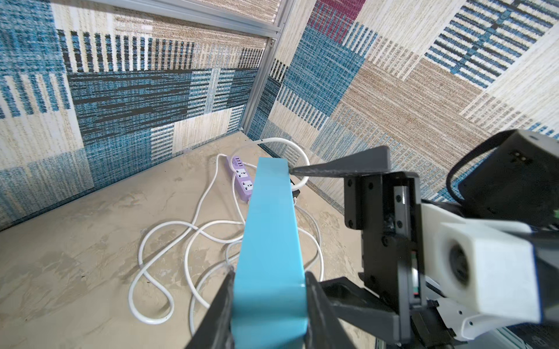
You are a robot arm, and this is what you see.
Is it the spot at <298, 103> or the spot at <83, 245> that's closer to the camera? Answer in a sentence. In the depth comparison of the spot at <298, 103> and the spot at <83, 245>, the closer one is the spot at <83, 245>.
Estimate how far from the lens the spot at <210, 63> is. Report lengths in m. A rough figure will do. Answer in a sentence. Along the camera's viewing axis, the spot at <210, 63> is 0.54 m out.
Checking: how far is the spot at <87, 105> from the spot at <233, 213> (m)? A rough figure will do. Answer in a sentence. The spot at <233, 213> lies at a distance from the spot at <87, 105> of about 0.37 m.
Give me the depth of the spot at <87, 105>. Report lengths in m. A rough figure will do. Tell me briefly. The depth at the spot at <87, 105> is 0.35 m.
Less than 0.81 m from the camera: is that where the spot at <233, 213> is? Yes.
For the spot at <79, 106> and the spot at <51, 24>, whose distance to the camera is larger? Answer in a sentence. Between the spot at <51, 24> and the spot at <79, 106>, the one that lies farther from the camera is the spot at <79, 106>.
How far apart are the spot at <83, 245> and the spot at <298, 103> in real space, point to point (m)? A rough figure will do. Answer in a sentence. The distance from the spot at <83, 245> to the spot at <298, 103> is 0.69 m.
